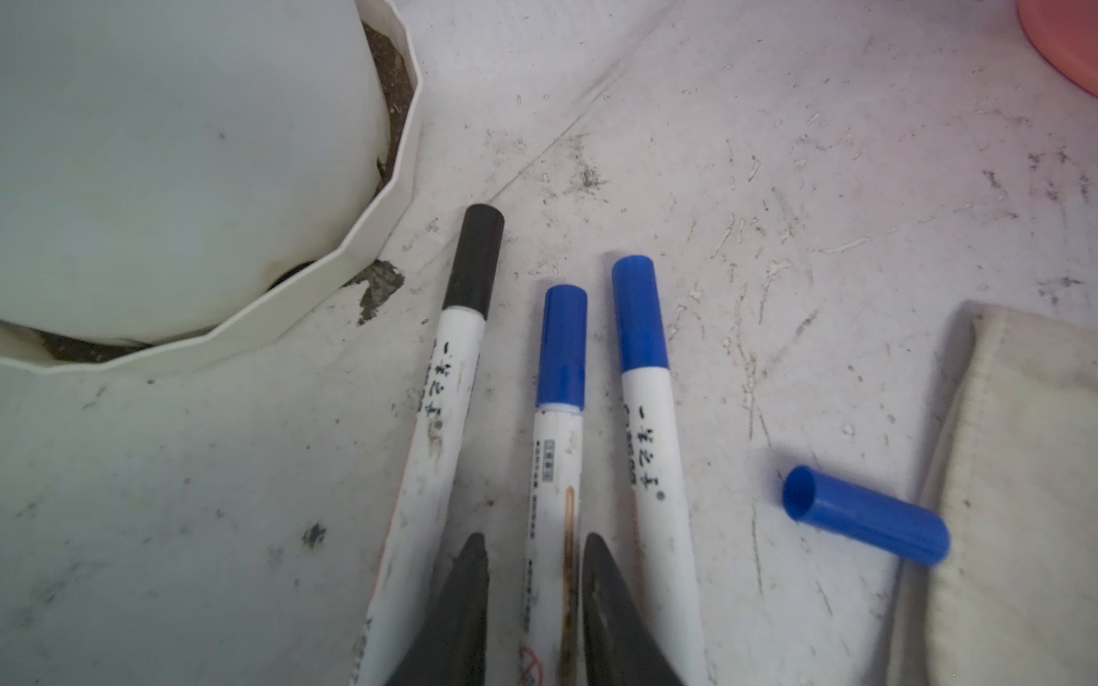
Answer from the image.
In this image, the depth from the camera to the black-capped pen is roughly 12 cm.
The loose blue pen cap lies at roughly 10 cm from the camera.
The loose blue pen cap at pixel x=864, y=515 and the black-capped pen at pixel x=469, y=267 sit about 12 cm from each other.
